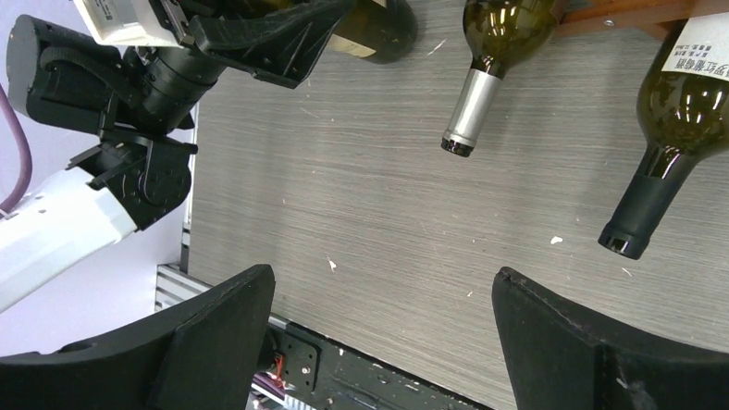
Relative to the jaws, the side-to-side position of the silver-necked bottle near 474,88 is 3 inches right.
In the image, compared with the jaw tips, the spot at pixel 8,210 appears higher.
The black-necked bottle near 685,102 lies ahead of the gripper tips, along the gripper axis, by 5 inches.
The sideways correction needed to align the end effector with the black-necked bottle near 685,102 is 7 inches right.
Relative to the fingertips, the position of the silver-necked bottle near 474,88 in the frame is higher.
